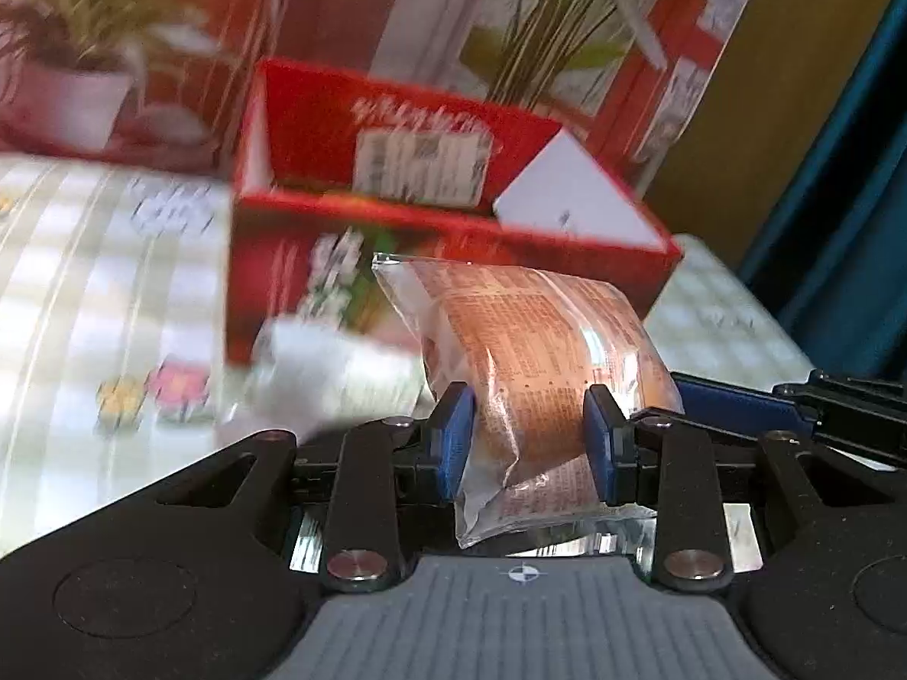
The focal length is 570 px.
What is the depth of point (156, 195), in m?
0.413
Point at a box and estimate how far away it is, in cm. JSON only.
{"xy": [537, 202], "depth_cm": 53.4}
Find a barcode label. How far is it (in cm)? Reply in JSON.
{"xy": [414, 166], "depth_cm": 51.9}
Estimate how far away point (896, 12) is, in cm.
63.9
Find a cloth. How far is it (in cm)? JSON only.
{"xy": [75, 377], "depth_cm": 25.3}
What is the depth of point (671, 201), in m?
0.775
